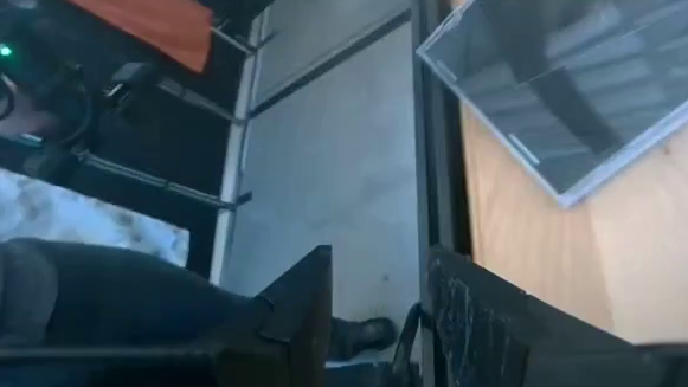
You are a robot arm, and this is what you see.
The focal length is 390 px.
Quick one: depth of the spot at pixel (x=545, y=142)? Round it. About 17 centimetres from the camera.
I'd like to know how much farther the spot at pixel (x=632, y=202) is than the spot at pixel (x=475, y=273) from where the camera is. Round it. Close to 6 centimetres.
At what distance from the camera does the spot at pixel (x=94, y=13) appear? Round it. Its depth is about 167 centimetres.
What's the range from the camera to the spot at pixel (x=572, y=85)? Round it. Somewhere near 17 centimetres.
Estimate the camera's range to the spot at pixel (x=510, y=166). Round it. Maybe 18 centimetres.
